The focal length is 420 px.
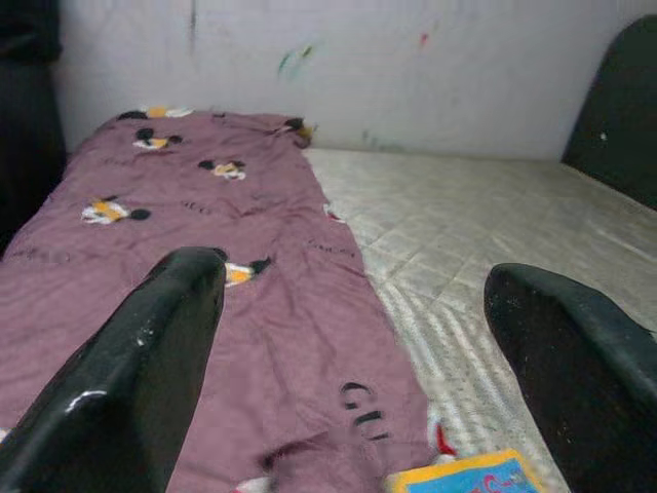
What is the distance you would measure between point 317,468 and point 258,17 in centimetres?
119.4

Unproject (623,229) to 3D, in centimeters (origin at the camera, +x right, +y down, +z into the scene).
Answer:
(81.6, -4.3, 115.1)

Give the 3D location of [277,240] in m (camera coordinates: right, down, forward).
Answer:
(-0.100, -0.008, 0.797)

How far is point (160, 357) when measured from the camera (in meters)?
0.066

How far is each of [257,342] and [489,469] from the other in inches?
12.41

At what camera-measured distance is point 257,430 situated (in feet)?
1.442

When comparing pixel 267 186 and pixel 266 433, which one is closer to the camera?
pixel 266 433

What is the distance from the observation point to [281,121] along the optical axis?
4.292 feet

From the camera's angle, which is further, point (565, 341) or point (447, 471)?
point (447, 471)

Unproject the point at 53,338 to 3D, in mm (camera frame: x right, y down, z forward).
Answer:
(-352, 119, 529)

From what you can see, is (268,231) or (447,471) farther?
(268,231)

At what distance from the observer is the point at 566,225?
1113mm

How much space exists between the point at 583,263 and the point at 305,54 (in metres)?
0.956

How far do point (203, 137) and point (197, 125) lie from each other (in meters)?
0.059

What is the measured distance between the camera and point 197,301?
82 mm

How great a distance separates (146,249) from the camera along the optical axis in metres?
0.727

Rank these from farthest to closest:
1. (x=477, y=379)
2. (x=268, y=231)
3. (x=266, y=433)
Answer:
(x=268, y=231)
(x=477, y=379)
(x=266, y=433)

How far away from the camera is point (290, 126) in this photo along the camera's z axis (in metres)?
1.305

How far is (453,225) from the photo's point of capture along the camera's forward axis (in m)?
1.012

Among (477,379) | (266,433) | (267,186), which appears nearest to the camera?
(266,433)

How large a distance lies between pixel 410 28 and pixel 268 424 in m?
1.257

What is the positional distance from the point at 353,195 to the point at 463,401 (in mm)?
644

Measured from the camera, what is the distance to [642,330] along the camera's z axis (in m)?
0.066
